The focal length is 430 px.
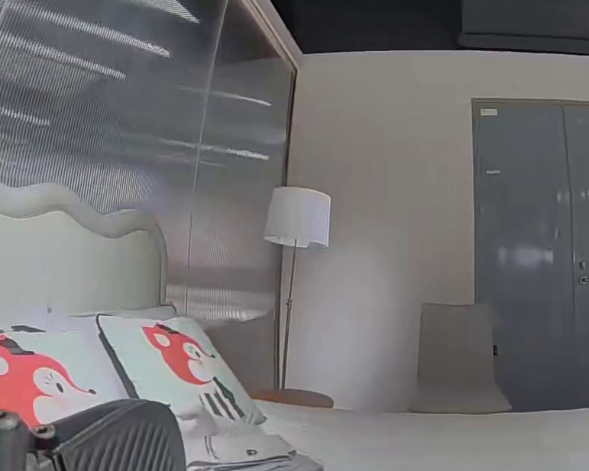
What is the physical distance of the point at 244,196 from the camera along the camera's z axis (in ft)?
8.55

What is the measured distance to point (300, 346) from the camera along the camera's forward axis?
3.01m

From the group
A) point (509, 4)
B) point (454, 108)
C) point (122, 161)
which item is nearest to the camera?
point (122, 161)

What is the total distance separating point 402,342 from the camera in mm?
2845

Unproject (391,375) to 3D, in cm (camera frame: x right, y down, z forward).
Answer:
(62.5, 96.9, 283.2)

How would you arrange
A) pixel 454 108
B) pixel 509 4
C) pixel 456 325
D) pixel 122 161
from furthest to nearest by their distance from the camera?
1. pixel 454 108
2. pixel 509 4
3. pixel 456 325
4. pixel 122 161

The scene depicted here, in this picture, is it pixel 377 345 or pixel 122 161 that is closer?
pixel 122 161

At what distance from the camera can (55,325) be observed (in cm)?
101.0

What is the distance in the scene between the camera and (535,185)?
2.70 meters

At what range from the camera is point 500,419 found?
3.858 ft

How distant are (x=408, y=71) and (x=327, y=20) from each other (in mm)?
891

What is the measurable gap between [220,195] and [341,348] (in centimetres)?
136.1

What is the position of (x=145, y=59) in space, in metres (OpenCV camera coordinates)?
(-0.633, -0.679, 1.630)

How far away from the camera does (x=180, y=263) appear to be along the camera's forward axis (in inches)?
77.00

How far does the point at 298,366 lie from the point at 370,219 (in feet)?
3.79

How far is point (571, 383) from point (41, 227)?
3.10 meters

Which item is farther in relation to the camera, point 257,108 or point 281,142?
point 281,142

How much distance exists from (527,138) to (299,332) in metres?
2.15

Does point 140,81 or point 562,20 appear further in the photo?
point 562,20

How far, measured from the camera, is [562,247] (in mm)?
2592

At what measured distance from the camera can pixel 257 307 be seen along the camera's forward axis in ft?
8.96

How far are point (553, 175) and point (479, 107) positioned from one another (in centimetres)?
75.2

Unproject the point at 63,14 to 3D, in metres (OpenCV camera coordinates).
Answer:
(-0.783, -0.662, 1.176)
